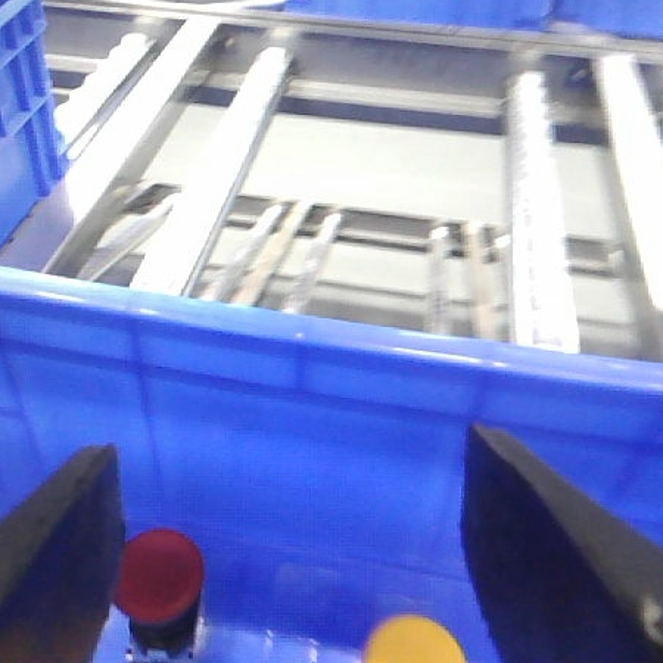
To help a person at the camera spot the yellow button at (404, 640), should I tell them it's left or right of the red button at (161, 563)? right
Which way would a fan aimed from the red button at (161, 563) at the yellow button at (404, 640) push the air, left or right as seen by the camera? right
